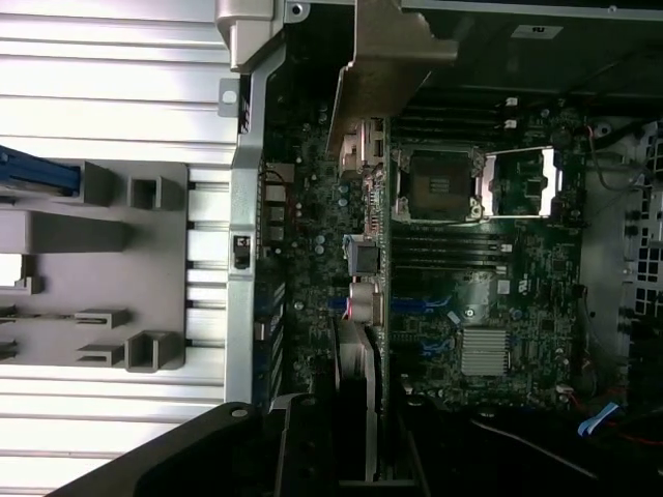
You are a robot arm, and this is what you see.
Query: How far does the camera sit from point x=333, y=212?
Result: around 0.389 meters
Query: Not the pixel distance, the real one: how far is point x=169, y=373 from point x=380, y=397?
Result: around 0.352 meters
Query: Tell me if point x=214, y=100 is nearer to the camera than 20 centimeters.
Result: no
